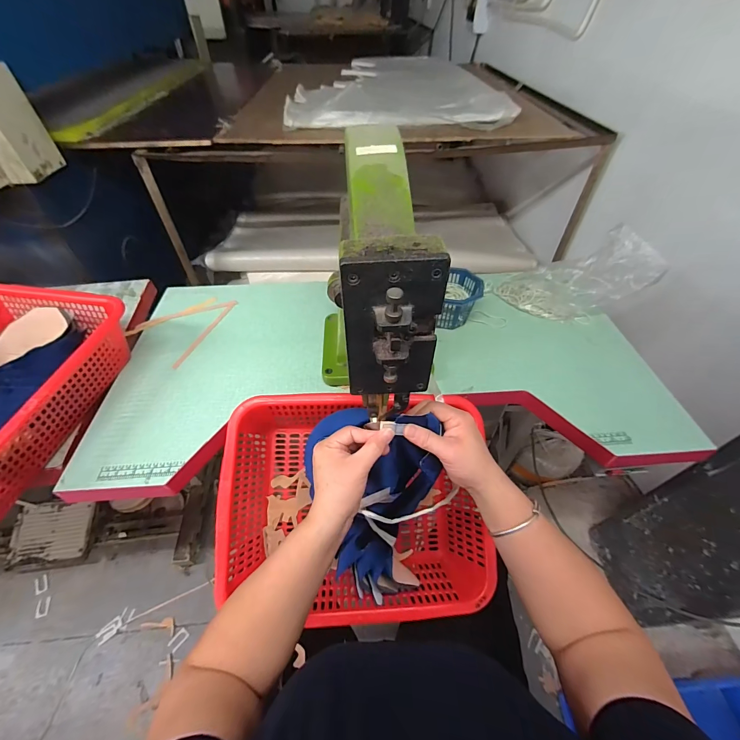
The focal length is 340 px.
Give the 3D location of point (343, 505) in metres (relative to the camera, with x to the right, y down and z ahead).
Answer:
(-0.027, 0.138, 0.350)

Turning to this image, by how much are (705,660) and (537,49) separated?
229.6 cm

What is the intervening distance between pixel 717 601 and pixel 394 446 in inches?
30.50

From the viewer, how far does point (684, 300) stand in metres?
0.986

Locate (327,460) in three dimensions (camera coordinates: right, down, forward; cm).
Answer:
(-4.6, 9.7, 36.7)

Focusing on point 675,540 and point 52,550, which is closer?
point 675,540

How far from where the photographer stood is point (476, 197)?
2231 millimetres

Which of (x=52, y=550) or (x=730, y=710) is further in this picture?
(x=52, y=550)

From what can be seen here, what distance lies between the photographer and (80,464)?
1.683 feet

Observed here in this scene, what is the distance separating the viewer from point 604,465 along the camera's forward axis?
0.553 m

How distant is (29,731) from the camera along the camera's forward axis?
0.824m

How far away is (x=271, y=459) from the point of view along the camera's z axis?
655mm

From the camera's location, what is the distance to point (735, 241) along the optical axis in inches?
33.25

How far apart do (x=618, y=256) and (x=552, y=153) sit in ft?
3.890

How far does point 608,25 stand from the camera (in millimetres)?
1177

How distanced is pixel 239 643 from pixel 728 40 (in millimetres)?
1567

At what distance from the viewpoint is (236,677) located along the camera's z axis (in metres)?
0.315

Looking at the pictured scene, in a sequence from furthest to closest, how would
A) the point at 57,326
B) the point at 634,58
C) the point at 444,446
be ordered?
the point at 634,58 → the point at 57,326 → the point at 444,446

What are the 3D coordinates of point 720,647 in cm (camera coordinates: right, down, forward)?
(86.1, 68.0, 83.8)

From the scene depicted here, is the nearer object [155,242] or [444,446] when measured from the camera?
[444,446]

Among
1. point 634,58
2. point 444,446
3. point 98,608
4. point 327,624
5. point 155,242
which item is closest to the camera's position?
point 444,446

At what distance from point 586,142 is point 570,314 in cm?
76.5

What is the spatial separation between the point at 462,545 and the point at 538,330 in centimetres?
44.6
